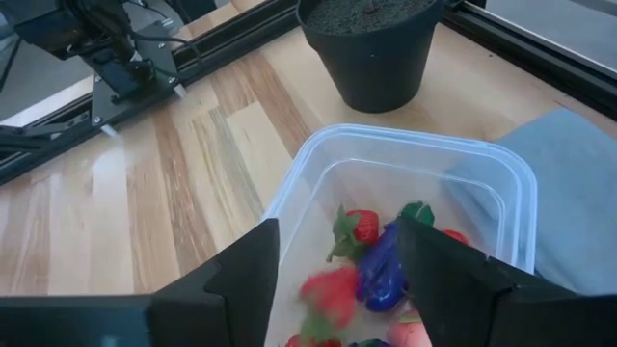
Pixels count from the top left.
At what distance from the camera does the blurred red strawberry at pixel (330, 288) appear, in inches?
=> 7.7
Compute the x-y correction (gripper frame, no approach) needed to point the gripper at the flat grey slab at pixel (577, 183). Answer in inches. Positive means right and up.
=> (6.4, -0.8)
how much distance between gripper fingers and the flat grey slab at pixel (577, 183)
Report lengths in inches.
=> 7.4
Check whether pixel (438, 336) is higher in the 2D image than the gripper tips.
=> no
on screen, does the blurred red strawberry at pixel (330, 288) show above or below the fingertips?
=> below
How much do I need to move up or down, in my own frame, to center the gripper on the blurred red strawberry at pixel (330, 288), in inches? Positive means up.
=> -3.1
